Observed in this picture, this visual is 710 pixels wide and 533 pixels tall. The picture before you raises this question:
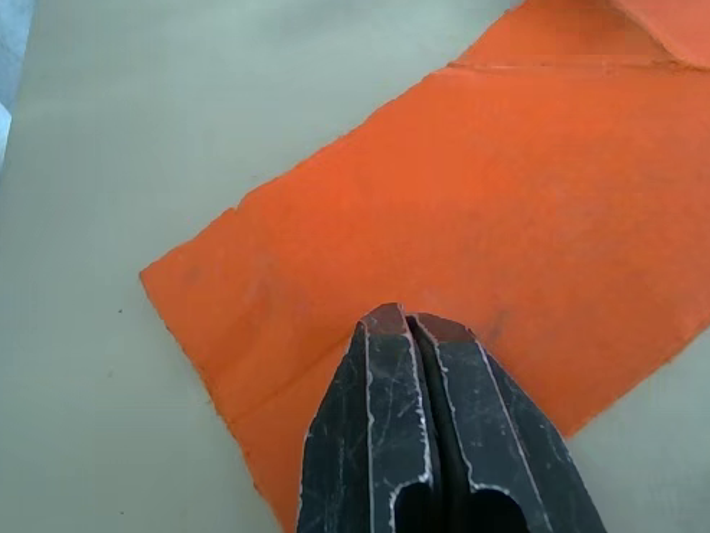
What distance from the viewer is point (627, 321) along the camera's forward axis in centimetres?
9.5

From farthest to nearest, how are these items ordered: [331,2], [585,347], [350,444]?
[331,2] > [585,347] > [350,444]

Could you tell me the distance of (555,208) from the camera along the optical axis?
107mm

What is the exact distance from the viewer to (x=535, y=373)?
0.096 metres

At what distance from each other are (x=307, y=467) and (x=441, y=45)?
9.1 centimetres

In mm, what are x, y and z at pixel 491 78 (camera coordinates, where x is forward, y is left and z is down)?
(126, -31, -43)

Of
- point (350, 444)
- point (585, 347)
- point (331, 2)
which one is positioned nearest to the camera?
point (350, 444)

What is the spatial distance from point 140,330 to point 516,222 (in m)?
0.075

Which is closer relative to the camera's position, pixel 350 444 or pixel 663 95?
pixel 350 444

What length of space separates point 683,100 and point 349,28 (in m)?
0.073

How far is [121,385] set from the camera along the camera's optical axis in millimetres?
107

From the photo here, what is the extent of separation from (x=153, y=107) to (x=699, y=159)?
4.63 inches

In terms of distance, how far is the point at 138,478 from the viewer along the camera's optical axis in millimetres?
100

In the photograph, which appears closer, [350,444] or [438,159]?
[350,444]

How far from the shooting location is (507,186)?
0.366 feet

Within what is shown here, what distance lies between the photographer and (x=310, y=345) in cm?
10.9

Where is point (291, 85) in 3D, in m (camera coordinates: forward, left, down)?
(0.124, 0.014, -0.040)

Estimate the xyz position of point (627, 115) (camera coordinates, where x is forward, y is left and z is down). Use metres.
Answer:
(0.111, -0.055, -0.030)

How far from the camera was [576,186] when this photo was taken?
0.352 feet

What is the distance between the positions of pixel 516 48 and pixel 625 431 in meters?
0.087

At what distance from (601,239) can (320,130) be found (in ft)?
0.193

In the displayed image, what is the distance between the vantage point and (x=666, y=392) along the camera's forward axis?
9.0 centimetres
